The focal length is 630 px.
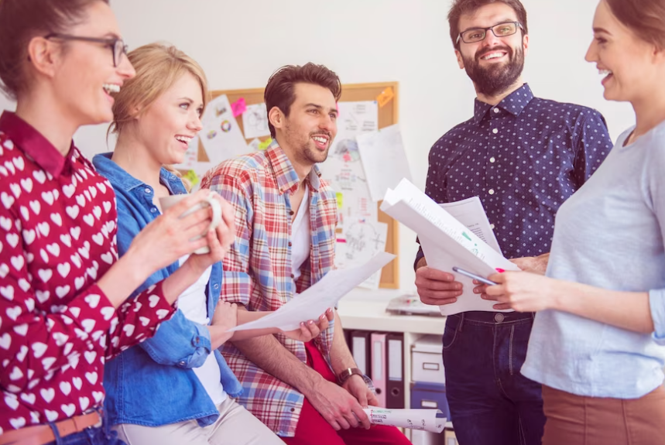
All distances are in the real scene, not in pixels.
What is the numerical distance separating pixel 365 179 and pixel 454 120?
51cm

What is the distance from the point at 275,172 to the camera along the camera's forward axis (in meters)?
2.04

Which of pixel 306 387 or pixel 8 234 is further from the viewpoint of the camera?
pixel 306 387

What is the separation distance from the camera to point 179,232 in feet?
3.44

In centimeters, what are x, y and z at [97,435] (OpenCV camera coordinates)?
(-38, 35, 103)

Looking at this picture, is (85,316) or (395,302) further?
(395,302)

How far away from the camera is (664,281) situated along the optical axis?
39.8 inches

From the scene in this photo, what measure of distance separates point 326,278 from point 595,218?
0.52 m

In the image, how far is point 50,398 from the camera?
96 centimetres

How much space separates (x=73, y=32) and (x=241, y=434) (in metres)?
0.95

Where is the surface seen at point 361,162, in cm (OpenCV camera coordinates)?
(14, -29, 302)

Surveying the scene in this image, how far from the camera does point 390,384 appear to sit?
2.65 metres

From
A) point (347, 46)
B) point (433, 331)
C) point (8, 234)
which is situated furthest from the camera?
point (347, 46)

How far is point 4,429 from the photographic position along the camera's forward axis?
92 cm

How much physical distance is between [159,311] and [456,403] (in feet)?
2.93

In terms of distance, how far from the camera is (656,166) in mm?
964

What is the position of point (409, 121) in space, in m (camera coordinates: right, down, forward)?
(0.36, -0.48, 2.96)

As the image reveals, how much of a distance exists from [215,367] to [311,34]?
2.04 m

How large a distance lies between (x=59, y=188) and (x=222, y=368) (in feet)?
2.29

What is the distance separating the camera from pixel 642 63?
1.03 metres

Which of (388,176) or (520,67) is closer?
(520,67)

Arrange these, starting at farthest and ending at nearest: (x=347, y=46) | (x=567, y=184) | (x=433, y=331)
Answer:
(x=347, y=46) → (x=433, y=331) → (x=567, y=184)

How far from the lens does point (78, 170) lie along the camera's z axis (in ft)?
3.62
